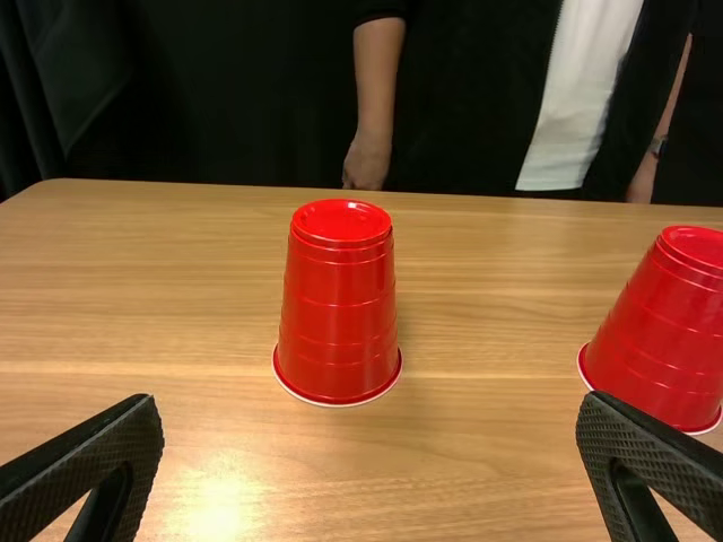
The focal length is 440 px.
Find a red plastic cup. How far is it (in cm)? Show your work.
Location: (337, 358)
Endpoints: (337, 200), (337, 405)
Apparent span = 405 − 200 = 205 px
Physical span ≈ 13.5 cm
Distance from the camera = focal length × physical span ÷ apparent span = 440 × 13.5 ÷ 205 = 29.0 cm
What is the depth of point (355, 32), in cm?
62.5
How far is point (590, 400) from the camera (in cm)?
7.8
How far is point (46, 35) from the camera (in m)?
0.56
